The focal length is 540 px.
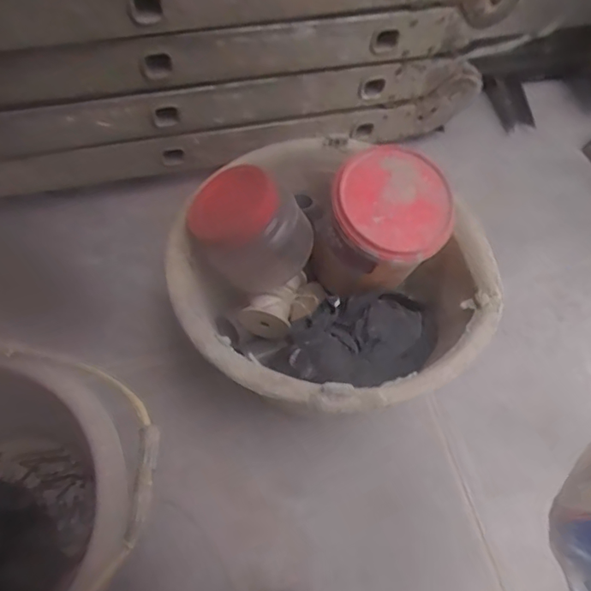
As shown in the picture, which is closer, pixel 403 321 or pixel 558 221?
pixel 403 321

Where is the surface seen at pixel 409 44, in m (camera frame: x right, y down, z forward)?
(0.138, -0.304, 0.648)

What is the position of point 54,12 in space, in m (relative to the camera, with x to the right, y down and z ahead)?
(-0.209, -0.245, 0.464)

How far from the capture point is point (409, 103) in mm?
738

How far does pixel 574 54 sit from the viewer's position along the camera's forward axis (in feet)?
2.97

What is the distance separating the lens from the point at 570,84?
86.9cm

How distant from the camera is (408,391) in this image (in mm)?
437

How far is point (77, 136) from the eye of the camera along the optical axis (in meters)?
0.62

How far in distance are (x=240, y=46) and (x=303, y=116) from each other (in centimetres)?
13.8

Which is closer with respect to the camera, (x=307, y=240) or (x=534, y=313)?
(x=307, y=240)

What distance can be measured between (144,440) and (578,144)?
777 millimetres

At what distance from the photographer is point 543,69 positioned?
2.897ft

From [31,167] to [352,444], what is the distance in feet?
1.63

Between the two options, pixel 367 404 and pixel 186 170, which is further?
pixel 186 170

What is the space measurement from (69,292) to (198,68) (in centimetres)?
34.4

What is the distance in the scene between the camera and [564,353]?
2.219ft

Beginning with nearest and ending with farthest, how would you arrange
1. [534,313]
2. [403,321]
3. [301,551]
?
[403,321] → [301,551] → [534,313]

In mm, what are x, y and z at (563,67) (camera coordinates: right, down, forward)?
(451, -385, 902)

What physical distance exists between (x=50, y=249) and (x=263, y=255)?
1.237ft

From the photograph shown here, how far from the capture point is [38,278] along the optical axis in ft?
2.37

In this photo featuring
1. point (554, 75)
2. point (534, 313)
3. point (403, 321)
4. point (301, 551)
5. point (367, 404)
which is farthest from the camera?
point (554, 75)

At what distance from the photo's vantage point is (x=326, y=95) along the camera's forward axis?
67.6cm

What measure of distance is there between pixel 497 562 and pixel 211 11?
0.64 m
